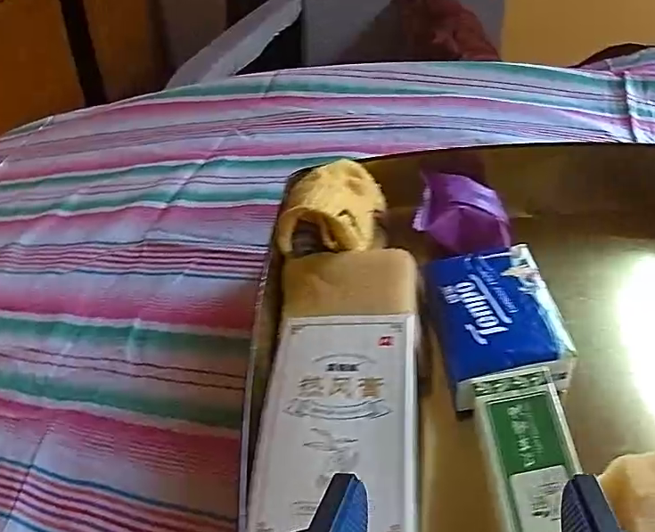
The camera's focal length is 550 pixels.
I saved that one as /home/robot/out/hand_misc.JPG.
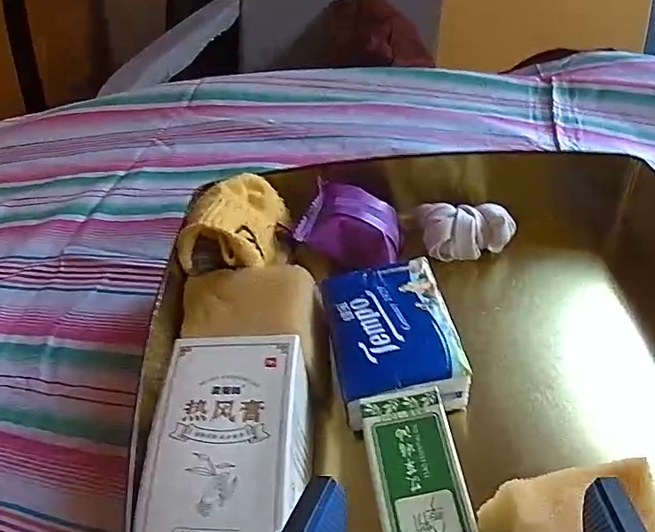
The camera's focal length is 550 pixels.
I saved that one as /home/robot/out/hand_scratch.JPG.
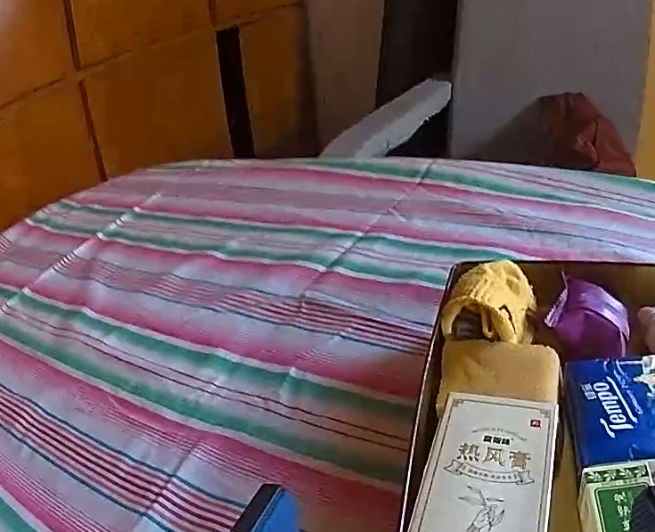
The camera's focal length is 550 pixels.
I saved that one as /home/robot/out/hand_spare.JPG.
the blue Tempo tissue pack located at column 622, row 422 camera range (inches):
8.9
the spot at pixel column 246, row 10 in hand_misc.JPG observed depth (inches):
42.7
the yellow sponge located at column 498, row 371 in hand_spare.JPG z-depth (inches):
10.6
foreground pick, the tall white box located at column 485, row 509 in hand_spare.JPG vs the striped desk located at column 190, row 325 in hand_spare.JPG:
tall white box
